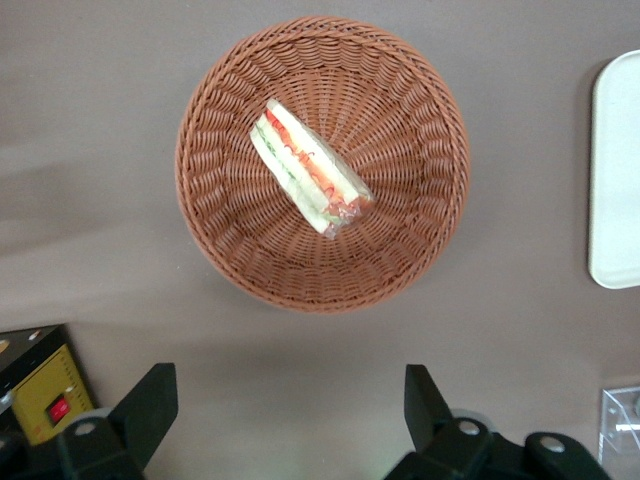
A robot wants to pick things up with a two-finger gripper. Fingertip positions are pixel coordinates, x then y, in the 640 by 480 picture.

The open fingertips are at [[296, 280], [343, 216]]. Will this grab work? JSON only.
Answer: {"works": false, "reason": "finger_hits_object"}

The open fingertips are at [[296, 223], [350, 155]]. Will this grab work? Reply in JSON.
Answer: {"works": true}

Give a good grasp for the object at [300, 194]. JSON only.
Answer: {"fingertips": [[287, 214], [345, 148]]}

